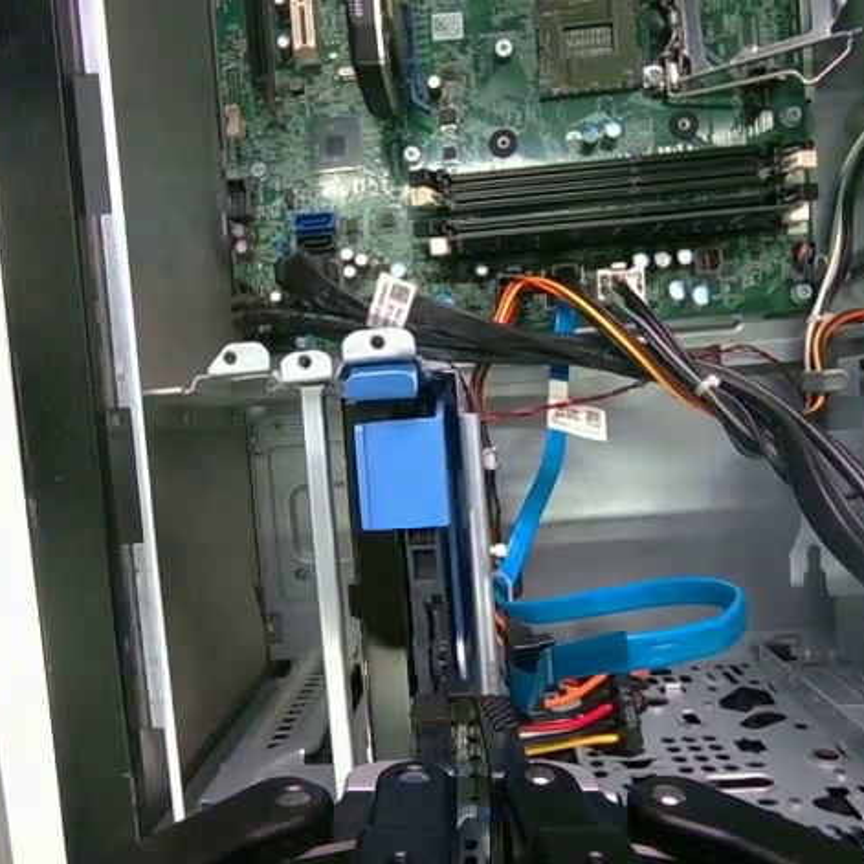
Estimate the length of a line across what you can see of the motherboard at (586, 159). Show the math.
True size ≈ 24.1 cm
Endpoints: (224, 159), (813, 159)
Size in pixels = 813 - 224 = 589 px
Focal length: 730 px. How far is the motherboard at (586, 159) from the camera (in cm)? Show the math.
Distance = focal length * true size / size in pixels = 730 * 24.1 / 589 = 29.9 cm
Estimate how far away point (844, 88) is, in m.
0.30
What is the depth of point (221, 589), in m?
0.27
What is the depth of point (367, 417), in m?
0.18
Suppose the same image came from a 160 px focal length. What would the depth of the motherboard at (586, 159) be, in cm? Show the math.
Distance = focal length * true size / size in pixels = 160 * 24.1 / 589 = 6.5 cm
